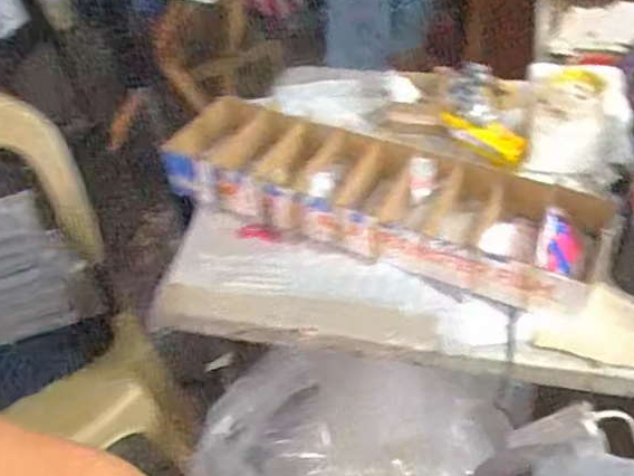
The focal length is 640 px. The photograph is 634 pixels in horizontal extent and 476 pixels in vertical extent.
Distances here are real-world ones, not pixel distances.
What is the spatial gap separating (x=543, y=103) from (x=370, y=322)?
0.423 meters

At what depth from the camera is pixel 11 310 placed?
1.107 m

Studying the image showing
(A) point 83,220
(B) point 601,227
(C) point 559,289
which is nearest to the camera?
(C) point 559,289

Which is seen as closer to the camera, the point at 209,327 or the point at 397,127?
the point at 209,327

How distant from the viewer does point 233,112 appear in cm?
106.4

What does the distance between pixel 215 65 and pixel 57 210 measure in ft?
5.500

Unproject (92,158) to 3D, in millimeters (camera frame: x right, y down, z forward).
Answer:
(-790, -289, 2380)

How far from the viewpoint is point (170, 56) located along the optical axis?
2502 millimetres

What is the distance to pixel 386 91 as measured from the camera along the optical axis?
1131 mm

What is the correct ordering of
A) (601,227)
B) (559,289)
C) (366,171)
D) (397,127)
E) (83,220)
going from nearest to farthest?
(559,289) → (601,227) → (366,171) → (397,127) → (83,220)

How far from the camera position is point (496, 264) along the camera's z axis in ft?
2.536

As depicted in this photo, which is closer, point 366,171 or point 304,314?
point 304,314

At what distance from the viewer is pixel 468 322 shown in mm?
791

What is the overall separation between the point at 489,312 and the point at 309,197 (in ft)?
0.932

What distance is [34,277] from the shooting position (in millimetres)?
1105

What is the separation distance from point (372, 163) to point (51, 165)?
0.656 m

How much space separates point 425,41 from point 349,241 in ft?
6.832

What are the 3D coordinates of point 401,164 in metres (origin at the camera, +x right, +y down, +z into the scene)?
(0.125, -0.107, 0.917)

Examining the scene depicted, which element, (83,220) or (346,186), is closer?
(346,186)

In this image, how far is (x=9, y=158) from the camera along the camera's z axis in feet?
4.029

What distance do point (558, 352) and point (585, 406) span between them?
0.325 ft

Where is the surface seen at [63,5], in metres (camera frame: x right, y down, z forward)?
(-0.805, -0.751, 2.125)

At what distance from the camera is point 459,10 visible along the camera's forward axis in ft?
8.356
